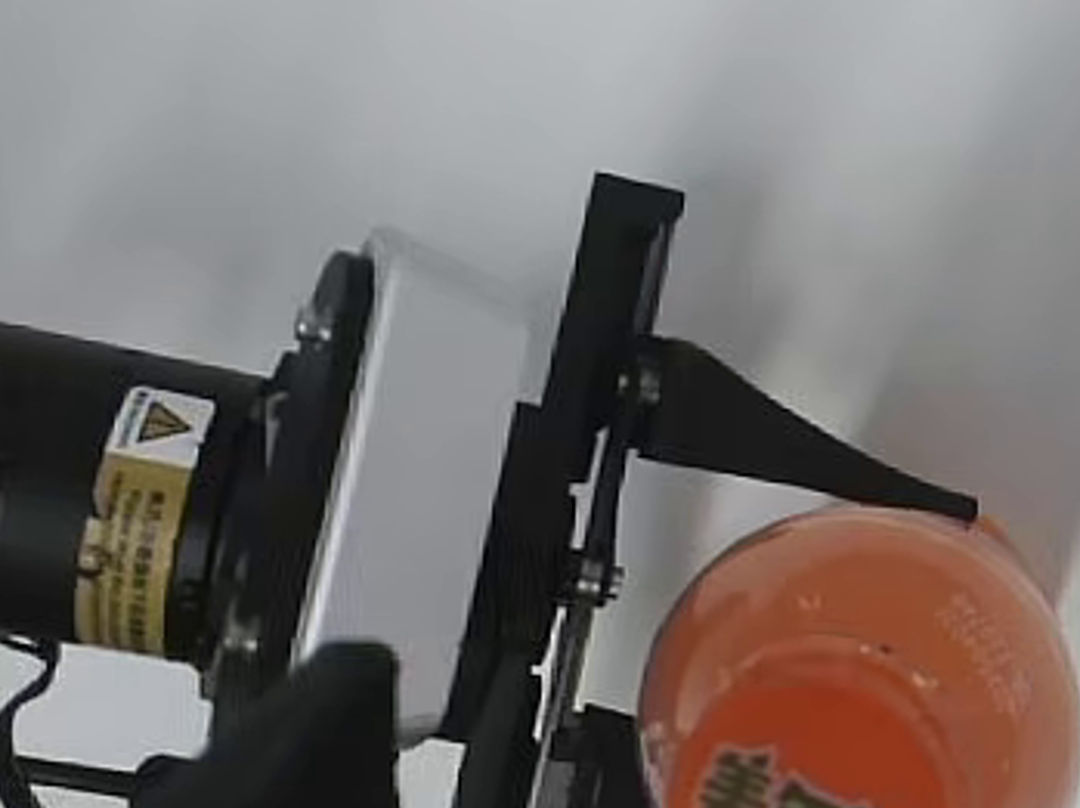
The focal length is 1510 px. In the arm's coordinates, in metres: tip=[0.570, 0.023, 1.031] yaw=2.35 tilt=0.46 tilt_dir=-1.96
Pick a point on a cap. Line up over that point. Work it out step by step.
Cap: at (840, 803)
Going straight down, the gripper lands at: (801, 692)
Offset right in the picture ≈ 0.004 m
Offset up in the picture ≈ -0.011 m
Picture right, in the arm's axes = (cos(yaw), sin(yaw)) = (cos(2.35), sin(2.35)) = (-0.703, 0.711)
Picture up, in the arm's axes = (-sin(yaw), cos(yaw)) = (-0.711, -0.703)
Move = offset right × picture right + offset up × picture up = 0.004 × (-0.703, 0.711) + (-0.011) × (-0.711, -0.703) = (0.005, 0.011) m
New position = tip + move = (0.570, 0.023) + (0.005, 0.011) = (0.575, 0.034) m
Length of the move = √(0.005² + 0.011²) = 0.012 m
Lined up before moving (within 0.02 m)? 0.012 < 0.02, so yes
